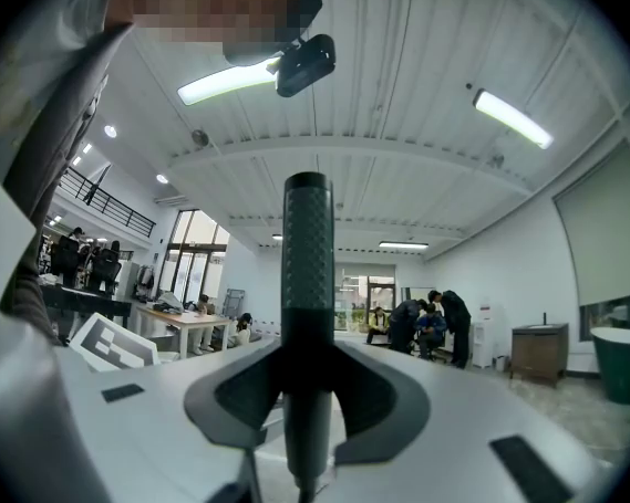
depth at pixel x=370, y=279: 513 cm.
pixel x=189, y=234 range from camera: 616 cm.
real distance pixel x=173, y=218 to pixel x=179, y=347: 695 cm.
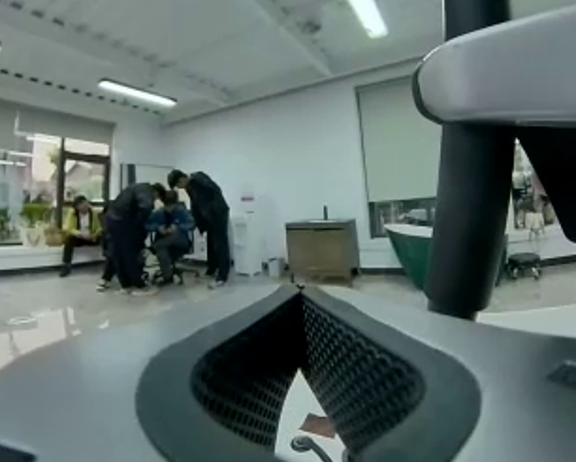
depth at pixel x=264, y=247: 425 cm.
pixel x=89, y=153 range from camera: 429 cm.
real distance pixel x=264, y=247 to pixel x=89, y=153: 347 cm.
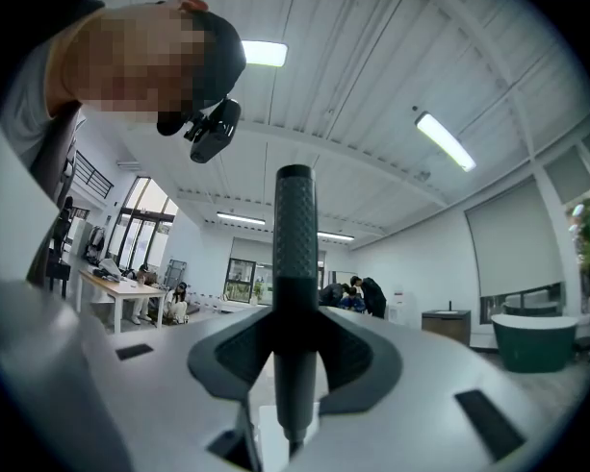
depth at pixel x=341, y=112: 122 cm.
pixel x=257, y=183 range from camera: 251 cm.
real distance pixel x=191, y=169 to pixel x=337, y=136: 250 cm.
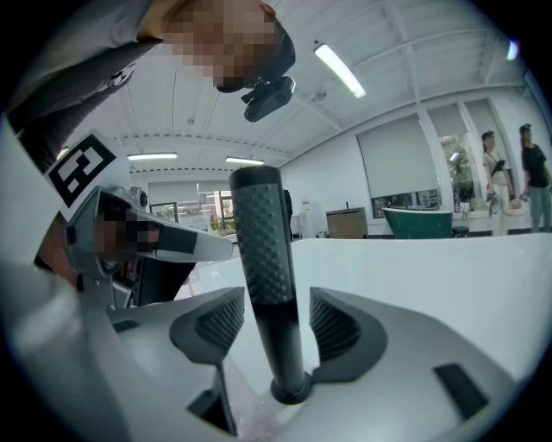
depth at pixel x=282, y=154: 383 cm.
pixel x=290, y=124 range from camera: 258 cm.
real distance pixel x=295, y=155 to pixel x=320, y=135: 101 cm.
